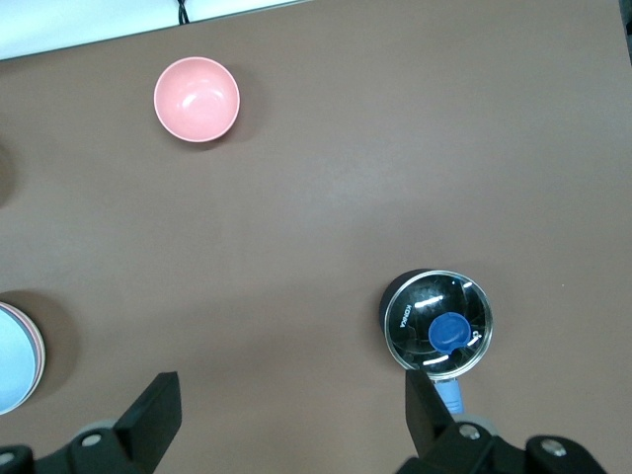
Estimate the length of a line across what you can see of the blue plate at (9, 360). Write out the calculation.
Real size ≈ 14.0 cm
Opposite edges: (19, 319), (19, 405)
Size in the image = 405 - 319 = 86 px
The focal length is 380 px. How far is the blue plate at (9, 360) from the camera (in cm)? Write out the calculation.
Distance from the camera = focal length × real size / size in the image = 380 × 14.0 / 86 = 61.9 cm
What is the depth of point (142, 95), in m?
0.659
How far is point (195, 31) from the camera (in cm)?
65.7
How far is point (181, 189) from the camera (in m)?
0.665
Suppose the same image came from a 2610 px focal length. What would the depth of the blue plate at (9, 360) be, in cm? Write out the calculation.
Distance from the camera = focal length × real size / size in the image = 2610 × 14.0 / 86 = 424.9 cm
